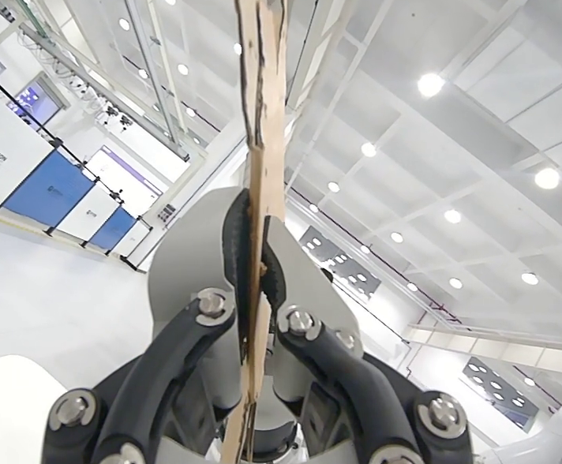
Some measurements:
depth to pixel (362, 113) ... 4.56 metres.
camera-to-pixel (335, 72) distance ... 4.26 metres.
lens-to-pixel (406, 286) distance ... 7.49 metres.
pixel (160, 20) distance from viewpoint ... 5.46 metres.
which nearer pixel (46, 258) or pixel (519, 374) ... Pixel (46, 258).
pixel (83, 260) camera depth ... 5.25 metres.
